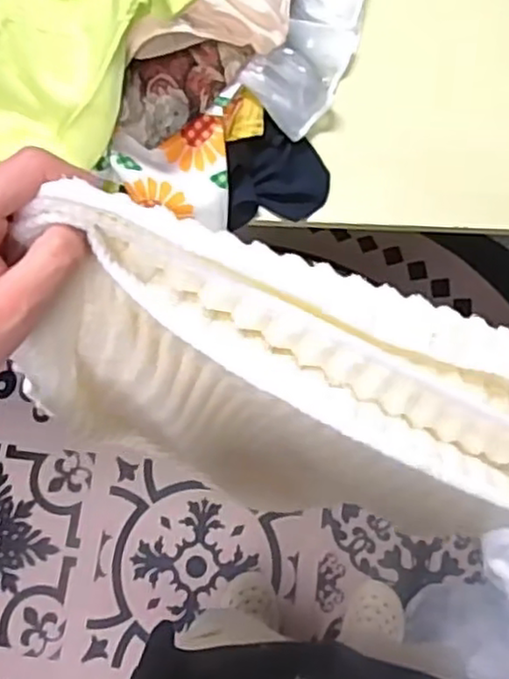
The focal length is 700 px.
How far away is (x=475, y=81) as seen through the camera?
1290mm

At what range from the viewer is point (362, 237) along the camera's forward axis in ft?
5.342

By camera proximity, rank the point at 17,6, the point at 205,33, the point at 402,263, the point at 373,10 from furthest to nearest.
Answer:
the point at 402,263 → the point at 373,10 → the point at 205,33 → the point at 17,6

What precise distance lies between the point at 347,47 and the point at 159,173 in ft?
0.991

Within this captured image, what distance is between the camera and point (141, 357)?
0.372 meters

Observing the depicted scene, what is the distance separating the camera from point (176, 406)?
43.3cm

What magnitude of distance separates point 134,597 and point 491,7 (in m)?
1.320

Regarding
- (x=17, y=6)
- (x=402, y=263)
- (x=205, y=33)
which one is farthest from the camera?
(x=402, y=263)

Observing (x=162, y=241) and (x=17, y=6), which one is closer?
(x=162, y=241)

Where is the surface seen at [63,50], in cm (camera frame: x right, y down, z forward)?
(-19.6, -29.7, 72.2)

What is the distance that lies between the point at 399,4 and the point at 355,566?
1.100m

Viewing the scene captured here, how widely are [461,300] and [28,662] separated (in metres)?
1.211

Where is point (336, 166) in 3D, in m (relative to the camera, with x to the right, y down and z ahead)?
(0.172, -0.357, 1.443)

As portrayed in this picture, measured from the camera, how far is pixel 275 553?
4.712 ft

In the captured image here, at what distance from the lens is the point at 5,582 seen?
1460mm

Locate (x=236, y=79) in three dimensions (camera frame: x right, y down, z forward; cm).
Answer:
(-2.0, -30.0, 80.6)

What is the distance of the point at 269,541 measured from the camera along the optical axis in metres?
1.445

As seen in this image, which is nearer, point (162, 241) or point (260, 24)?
point (162, 241)

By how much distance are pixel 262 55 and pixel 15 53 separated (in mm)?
277

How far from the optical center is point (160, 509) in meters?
1.480

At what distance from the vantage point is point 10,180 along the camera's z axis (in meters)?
0.283

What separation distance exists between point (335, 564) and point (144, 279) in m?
1.223

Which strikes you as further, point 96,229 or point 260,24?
point 260,24
